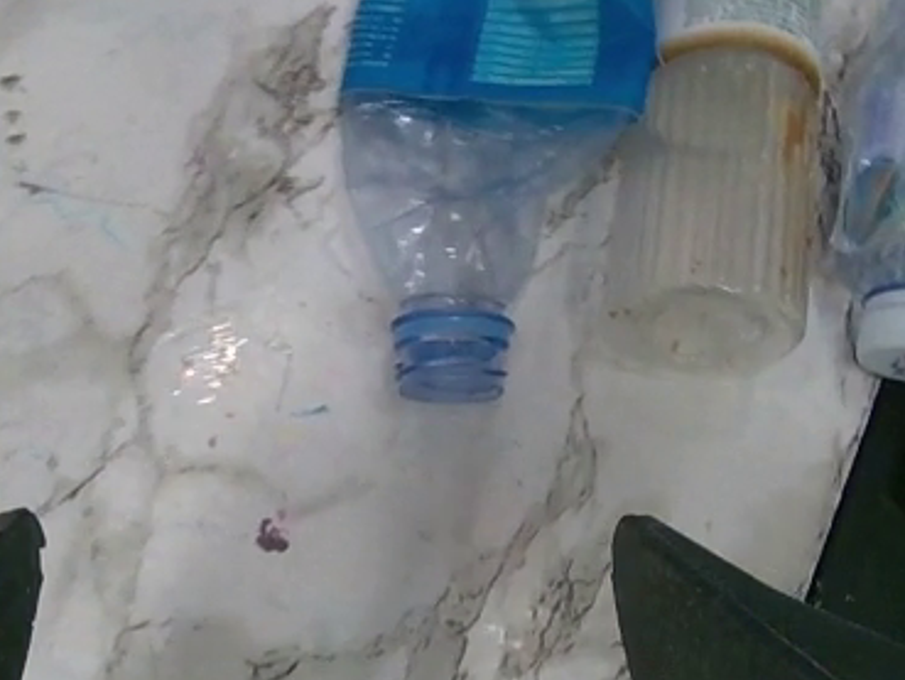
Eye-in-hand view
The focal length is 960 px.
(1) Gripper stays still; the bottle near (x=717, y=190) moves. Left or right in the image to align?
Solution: Left.
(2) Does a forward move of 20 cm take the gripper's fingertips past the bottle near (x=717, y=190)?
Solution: Yes.
